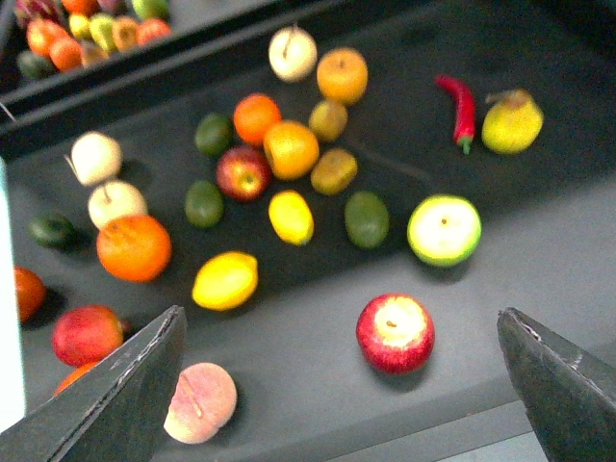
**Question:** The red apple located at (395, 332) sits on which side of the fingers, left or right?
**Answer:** Pretty sure it's right.

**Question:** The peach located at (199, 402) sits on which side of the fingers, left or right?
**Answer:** Pretty sure it's left.

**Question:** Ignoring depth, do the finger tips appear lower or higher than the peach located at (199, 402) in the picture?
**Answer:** The finger tips are higher in the picture.

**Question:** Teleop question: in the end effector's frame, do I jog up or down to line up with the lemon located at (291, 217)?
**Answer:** To aim directly at the lemon located at (291, 217), the end effector must shift, in its own frame, down.

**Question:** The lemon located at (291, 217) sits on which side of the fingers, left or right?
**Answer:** Pretty sure it's left.

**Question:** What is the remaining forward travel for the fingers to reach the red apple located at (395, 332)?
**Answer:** 22.6 centimeters in the pointing direction.

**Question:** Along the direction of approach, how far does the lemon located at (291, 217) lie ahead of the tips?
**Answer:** Approximately 40.8 centimeters.

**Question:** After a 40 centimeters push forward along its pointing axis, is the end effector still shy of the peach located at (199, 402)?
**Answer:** no

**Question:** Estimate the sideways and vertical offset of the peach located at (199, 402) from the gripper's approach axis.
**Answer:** Move the gripper 12.8 centimeters left and 29.7 centimeters down.

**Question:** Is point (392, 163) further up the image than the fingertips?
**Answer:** Yes.

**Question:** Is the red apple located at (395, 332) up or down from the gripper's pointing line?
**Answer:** It's down.

